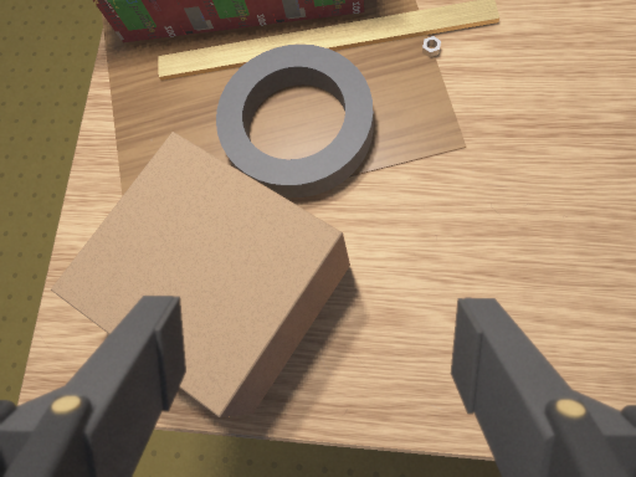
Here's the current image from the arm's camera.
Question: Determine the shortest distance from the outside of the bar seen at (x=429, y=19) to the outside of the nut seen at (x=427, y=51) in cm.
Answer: 0.7cm

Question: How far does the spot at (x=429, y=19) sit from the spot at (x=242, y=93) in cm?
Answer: 15.9cm

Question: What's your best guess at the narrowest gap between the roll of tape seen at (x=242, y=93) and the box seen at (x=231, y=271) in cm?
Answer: 1.3cm

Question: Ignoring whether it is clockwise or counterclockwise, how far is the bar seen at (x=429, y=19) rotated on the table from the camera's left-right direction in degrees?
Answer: 7 degrees

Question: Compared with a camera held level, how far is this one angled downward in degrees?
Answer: 72 degrees

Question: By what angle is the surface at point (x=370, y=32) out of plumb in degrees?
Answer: 89 degrees

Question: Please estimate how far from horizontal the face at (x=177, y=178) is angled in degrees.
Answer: 0 degrees

